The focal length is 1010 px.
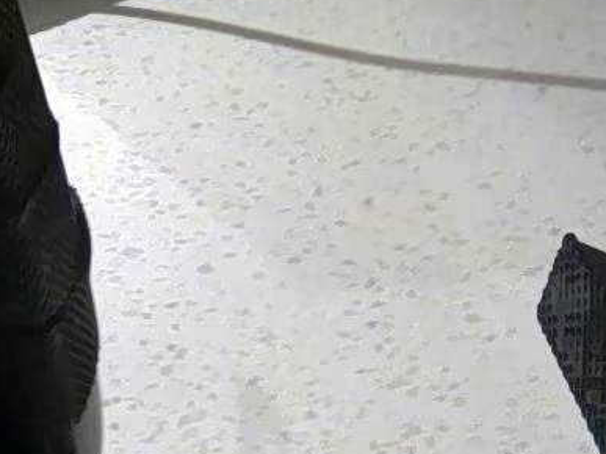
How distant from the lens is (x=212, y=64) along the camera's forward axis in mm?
384

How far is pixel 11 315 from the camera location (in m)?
0.121

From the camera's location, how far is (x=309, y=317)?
0.298 meters

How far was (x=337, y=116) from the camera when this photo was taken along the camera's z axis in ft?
1.224

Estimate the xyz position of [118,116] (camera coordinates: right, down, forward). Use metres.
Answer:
(-0.065, -0.038, 0.352)

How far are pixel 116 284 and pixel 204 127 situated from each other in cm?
8.2

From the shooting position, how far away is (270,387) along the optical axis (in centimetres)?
27.5

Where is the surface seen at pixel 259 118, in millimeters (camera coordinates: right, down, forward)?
(-17, -38, 364)

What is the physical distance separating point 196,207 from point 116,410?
0.281ft

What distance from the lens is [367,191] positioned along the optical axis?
344mm

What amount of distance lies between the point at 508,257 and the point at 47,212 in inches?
9.05

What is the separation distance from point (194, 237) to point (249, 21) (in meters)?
0.129

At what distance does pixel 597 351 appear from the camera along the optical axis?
0.118 meters

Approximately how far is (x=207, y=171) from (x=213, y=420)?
0.102m

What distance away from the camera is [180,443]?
10.07 inches

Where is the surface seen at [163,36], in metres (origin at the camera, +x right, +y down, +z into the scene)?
(-0.054, -0.073, 0.391)

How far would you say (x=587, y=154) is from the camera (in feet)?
1.230

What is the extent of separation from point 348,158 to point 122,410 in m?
0.133
